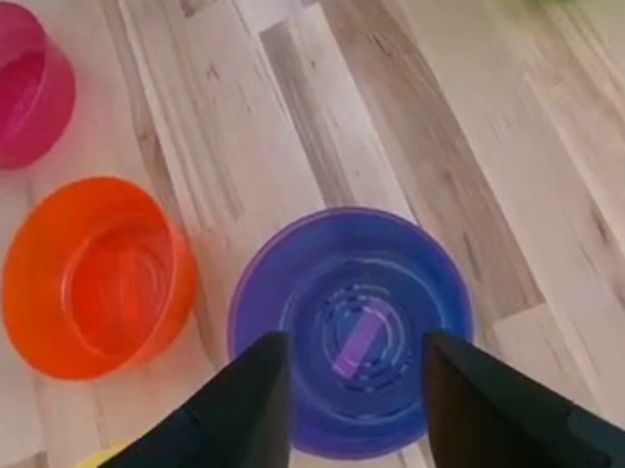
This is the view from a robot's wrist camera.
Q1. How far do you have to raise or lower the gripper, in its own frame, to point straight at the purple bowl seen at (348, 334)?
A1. Down by 103 mm

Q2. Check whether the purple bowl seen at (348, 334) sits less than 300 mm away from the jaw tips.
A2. Yep

